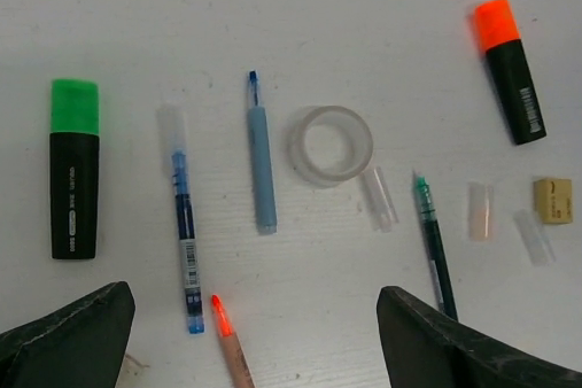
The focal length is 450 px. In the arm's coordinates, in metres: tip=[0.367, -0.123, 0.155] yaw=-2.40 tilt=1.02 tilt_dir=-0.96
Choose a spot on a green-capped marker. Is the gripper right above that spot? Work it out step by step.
Green-capped marker: at (75, 97)
Where the gripper would land: (215, 296)
Offset right in the picture ≈ -0.086 m
Offset up in the picture ≈ 0.114 m
Picture right, in the arm's axes = (cos(yaw), sin(yaw)) = (cos(-2.40), sin(-2.40)) = (-0.737, -0.675)
Picture up, in the arm's axes = (-sin(yaw), cos(yaw)) = (0.675, -0.737)
Move = offset right · picture right + offset up · picture up = -0.086 · (-0.737, -0.675) + 0.114 · (0.675, -0.737) = (0.140, -0.026) m
Target = tip + move = (0.367, -0.123) + (0.140, -0.026) = (0.507, -0.149) m
Length of the move = √(0.140² + (-0.026)²) = 0.142 m
Lined up (within 0.02 m)? 0.142 ≥ 0.02, so no
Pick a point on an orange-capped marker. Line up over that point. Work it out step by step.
Orange-capped marker: at (498, 33)
Where the gripper would land: (215, 296)
Offset right in the picture ≈ 0.196 m
Offset up in the picture ≈ 0.188 m
Picture right, in the arm's axes = (cos(yaw), sin(yaw)) = (cos(-2.40), sin(-2.40)) = (-0.737, -0.675)
Picture up, in the arm's axes = (-sin(yaw), cos(yaw)) = (0.675, -0.737)
Move = offset right · picture right + offset up · picture up = 0.196 · (-0.737, -0.675) + 0.188 · (0.675, -0.737) = (-0.018, -0.271) m
Target = tip + move = (0.367, -0.123) + (-0.018, -0.271) = (0.349, -0.394) m
Length of the move = √((-0.018)² + (-0.271)²) = 0.272 m
Lined up to begin with (within 0.02 m)? 0.272 ≥ 0.02, so no
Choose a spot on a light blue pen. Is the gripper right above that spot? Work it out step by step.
Light blue pen: at (266, 217)
Where the gripper would land: (215, 296)
Offset right in the picture ≈ 0.030 m
Offset up in the picture ≈ 0.049 m
Picture right, in the arm's axes = (cos(yaw), sin(yaw)) = (cos(-2.40), sin(-2.40)) = (-0.737, -0.675)
Picture up, in the arm's axes = (-sin(yaw), cos(yaw)) = (0.675, -0.737)
Move = offset right · picture right + offset up · picture up = 0.030 · (-0.737, -0.675) + 0.049 · (0.675, -0.737) = (0.011, -0.056) m
Target = tip + move = (0.367, -0.123) + (0.011, -0.056) = (0.378, -0.179) m
Length of the move = √(0.011² + (-0.056)²) = 0.057 m
Lined up (within 0.02 m)? 0.057 ≥ 0.02, so no
